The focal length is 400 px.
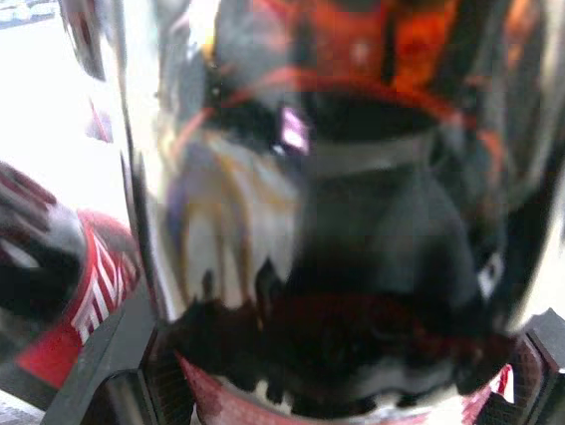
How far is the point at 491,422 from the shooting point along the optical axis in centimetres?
6.9

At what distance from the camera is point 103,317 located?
0.09 m

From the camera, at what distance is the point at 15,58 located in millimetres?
321

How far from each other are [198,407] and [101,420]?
0.02 metres

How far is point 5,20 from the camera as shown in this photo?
1.150 ft

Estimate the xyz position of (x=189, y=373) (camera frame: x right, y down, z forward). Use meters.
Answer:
(-0.015, 0.027, 0.065)

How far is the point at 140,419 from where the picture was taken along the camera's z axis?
0.06 meters

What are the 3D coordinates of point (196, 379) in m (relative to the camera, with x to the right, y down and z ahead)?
(-0.014, 0.028, 0.064)

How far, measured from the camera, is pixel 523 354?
6.5cm

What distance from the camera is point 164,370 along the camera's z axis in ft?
0.21

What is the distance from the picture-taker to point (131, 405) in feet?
0.20

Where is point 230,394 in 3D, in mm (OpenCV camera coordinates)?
(-8, 28, 60)

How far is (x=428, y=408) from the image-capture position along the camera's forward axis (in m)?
0.06

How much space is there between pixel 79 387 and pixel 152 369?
0.01 metres

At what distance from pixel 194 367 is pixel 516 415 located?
0.06m

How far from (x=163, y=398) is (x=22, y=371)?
0.04 m
